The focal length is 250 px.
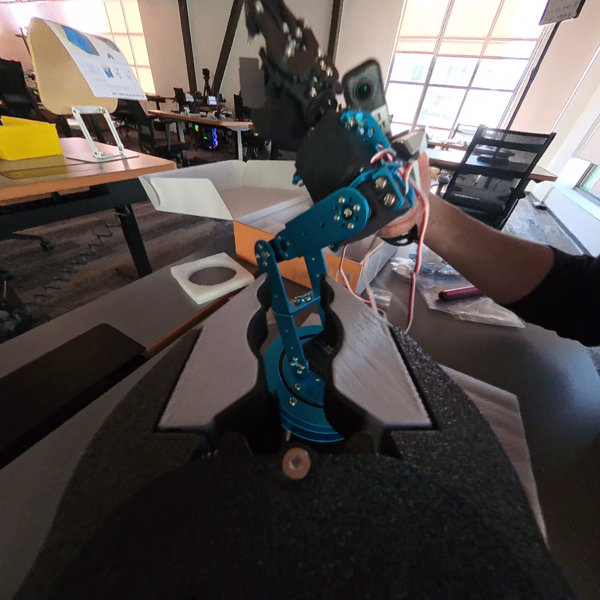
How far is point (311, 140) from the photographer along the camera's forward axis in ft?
0.49

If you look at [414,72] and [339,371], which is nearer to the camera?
[339,371]

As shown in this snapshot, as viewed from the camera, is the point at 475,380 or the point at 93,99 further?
the point at 93,99

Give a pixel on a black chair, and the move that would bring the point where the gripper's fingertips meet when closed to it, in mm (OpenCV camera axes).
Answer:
(497, 175), offset (1430, -890, 1675)

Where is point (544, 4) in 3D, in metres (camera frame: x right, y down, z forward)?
(3.720, -4.500, 3.834)

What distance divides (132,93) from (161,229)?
1.39 m

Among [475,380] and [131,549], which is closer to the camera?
[131,549]

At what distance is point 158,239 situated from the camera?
2080 millimetres

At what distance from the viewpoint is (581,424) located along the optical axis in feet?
1.06

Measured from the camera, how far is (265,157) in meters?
4.78

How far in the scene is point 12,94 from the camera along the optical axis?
11.507 feet

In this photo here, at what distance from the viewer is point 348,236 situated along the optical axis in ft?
0.45

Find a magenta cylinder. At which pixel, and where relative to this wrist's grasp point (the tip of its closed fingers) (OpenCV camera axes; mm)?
(457, 293), offset (320, 2, 357)

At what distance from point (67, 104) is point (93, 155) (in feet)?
0.57

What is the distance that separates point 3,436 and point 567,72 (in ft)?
22.87

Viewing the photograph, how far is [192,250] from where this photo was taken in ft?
6.53

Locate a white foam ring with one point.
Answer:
(211,279)

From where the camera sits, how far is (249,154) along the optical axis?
4653 mm

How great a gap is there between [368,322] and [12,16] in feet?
28.49

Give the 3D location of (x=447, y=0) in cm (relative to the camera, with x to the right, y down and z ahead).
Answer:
(248.2, -503.9, 424.0)
